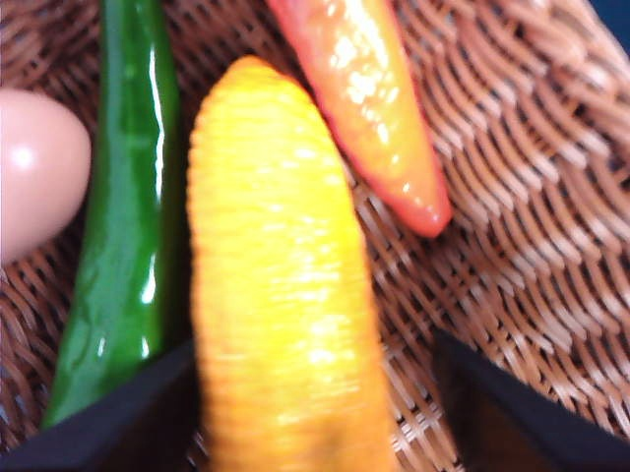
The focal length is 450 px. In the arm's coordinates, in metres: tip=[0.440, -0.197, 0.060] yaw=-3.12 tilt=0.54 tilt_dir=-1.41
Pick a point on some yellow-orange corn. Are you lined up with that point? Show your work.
Yellow-orange corn: pixel (281, 296)
Spot straight below the gripper: (325, 343)
Error right in the image ≈ -0.008 m
Error up in the image ≈ 0.012 m
Image right, in the arm's axes = (cos(yaw), sin(yaw)) = (cos(-3.12), sin(-3.12)) = (-1.000, -0.022)
Image up, in the arm's axes = (-sin(yaw), cos(yaw)) = (0.022, -1.000)
Move = error right × image right + error up × image up = -0.008 × (-1.000, -0.022) + 0.012 × (0.022, -1.000) = (0.008, -0.012) m
New position = tip + move = (0.440, -0.197) + (0.008, -0.012) = (0.448, -0.209) m
Distance to move = √(0.008² + (-0.012)²) = 0.014 m
Lined up (within 0.02 m)? 0.014 < 0.02, so yes
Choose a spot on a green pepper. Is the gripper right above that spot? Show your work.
Green pepper: pixel (123, 217)
Spot straight below the gripper: (325, 343)
Error right in the image ≈ -0.052 m
Error up in the image ≈ 0.034 m
Image right, in the arm's axes = (cos(yaw), sin(yaw)) = (cos(-3.12), sin(-3.12)) = (-1.000, -0.022)
Image up, in the arm's axes = (-sin(yaw), cos(yaw)) = (0.022, -1.000)
Move = error right × image right + error up × image up = -0.052 × (-1.000, -0.022) + 0.034 × (0.022, -1.000) = (0.053, -0.033) m
New position = tip + move = (0.440, -0.197) + (0.053, -0.033) = (0.493, -0.230) m
Distance to move = √(0.053² + (-0.033)²) = 0.062 m
Lined up (within 0.02 m)? 0.062 ≥ 0.02, so no
